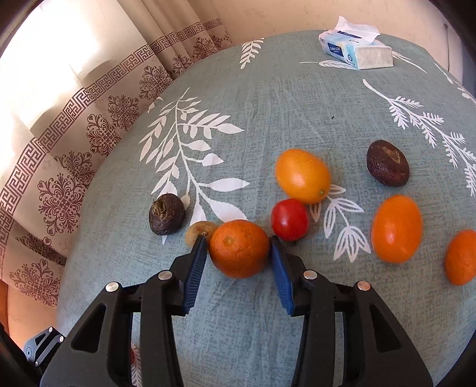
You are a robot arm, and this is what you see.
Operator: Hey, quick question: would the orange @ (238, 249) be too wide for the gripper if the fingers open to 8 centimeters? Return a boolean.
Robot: False
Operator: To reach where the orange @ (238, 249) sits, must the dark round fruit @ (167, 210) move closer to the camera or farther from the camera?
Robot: Closer
